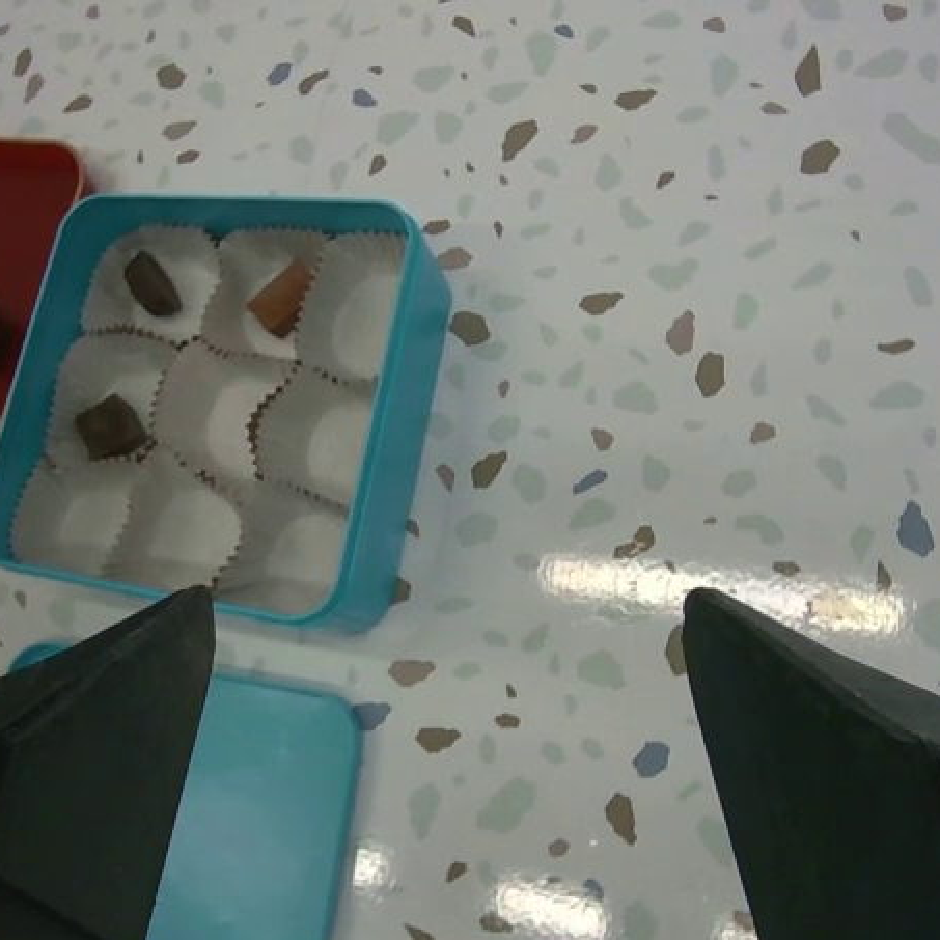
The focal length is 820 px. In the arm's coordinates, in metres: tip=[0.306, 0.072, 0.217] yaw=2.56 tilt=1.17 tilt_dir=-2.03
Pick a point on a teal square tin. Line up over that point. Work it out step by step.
Teal square tin: pixel (254, 204)
Where the gripper would land: (578, 683)
Offset right in the image ≈ -0.135 m
Offset up in the image ≈ 0.214 m
Image right, in the arm's axes = (cos(yaw), sin(yaw)) = (cos(2.56), sin(2.56)) = (-0.836, 0.549)
Image up, in the arm's axes = (-sin(yaw), cos(yaw)) = (-0.549, -0.836)
Move = offset right × image right + offset up × image up = -0.135 × (-0.836, 0.549) + 0.214 × (-0.549, -0.836) = (-0.005, -0.253) m
New position = tip + move = (0.306, 0.072) + (-0.005, -0.253) = (0.301, -0.181) m
Length of the move = √((-0.005)² + (-0.253)²) = 0.253 m
Lined up before the move (within 0.02 m)? 0.253 ≥ 0.02, so no
